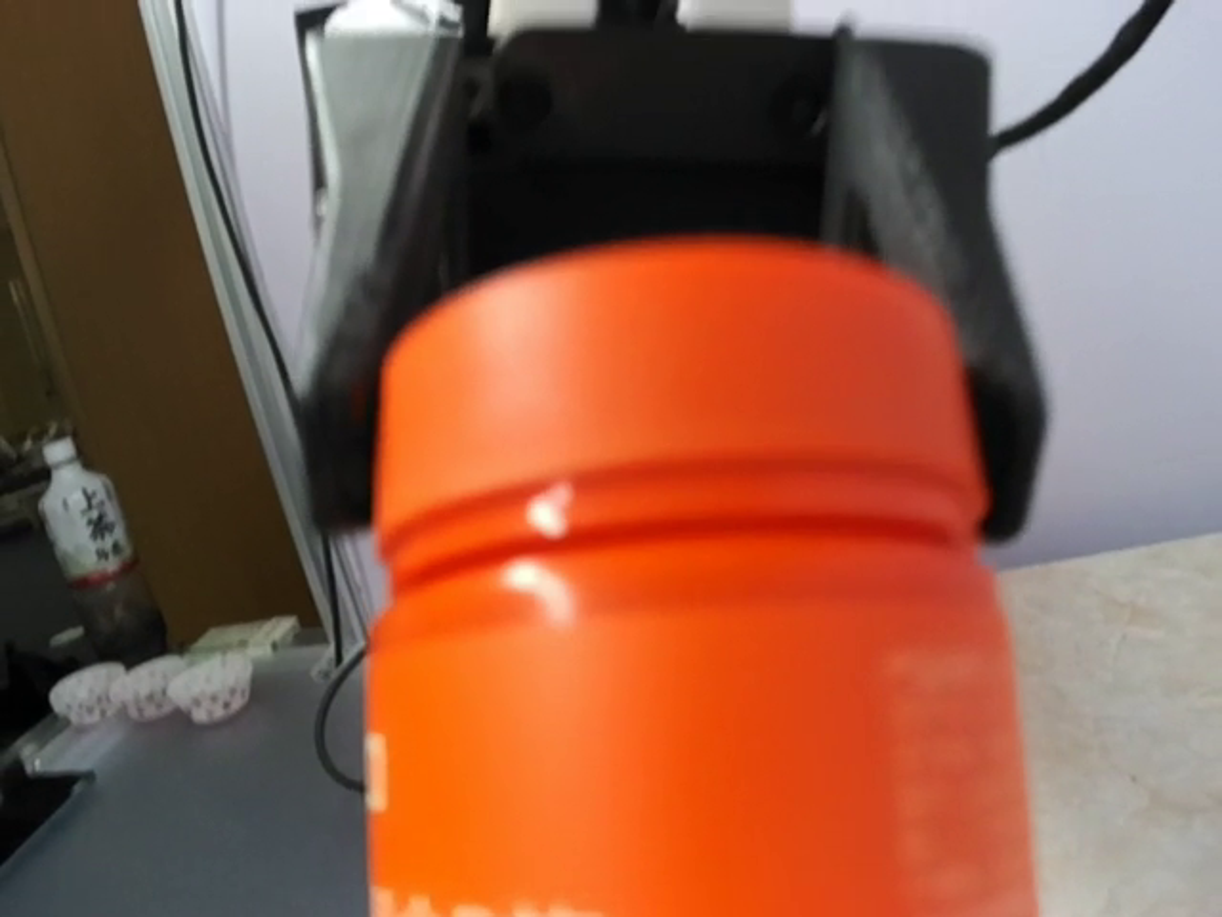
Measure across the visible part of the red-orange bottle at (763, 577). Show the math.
Actual span ≈ 4.4 cm
Opposite edges: (394, 577), (990, 577)
Span in the image = 990 - 394 = 596 px
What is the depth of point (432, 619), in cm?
6.4
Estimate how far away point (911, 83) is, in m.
0.119
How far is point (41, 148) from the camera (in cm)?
111.4
